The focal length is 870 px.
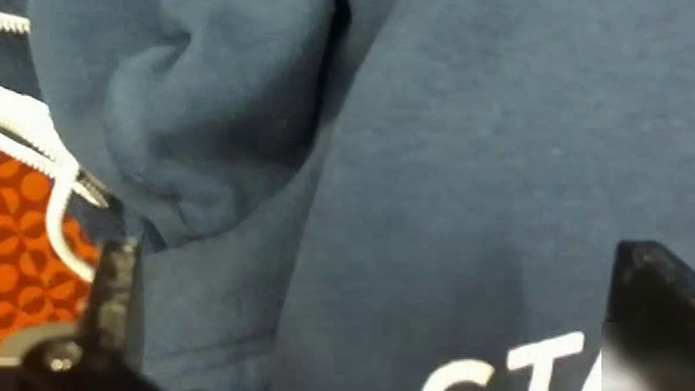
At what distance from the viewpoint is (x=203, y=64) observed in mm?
207

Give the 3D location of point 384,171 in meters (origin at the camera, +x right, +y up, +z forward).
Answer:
(0.008, 0.005, 0.191)

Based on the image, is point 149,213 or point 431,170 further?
point 149,213

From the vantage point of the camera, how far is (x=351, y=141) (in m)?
0.19

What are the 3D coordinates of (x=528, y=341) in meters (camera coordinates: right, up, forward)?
(0.038, -0.031, 0.198)

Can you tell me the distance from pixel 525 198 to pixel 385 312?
40 millimetres

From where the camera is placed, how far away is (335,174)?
0.623 ft

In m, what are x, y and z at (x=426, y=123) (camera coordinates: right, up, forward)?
(0.017, 0.016, 0.193)

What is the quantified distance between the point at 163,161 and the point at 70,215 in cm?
12.2

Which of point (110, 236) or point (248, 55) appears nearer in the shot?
point (248, 55)

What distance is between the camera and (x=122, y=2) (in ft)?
0.76

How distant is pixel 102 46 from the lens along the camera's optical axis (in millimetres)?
227

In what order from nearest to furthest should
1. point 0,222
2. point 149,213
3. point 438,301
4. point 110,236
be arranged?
point 438,301 → point 149,213 → point 110,236 → point 0,222

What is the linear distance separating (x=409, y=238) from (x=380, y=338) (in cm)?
2.2

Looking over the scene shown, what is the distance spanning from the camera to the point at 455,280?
193 millimetres

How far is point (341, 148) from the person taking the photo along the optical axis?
0.19 metres

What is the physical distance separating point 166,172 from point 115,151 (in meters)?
0.01

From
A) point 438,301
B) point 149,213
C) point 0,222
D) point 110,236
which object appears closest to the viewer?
point 438,301

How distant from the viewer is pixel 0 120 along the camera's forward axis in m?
0.30

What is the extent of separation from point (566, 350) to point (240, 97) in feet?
0.30

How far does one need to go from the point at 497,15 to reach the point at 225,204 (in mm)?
76

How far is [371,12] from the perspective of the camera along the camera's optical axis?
0.22m

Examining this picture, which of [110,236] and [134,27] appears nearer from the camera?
[134,27]
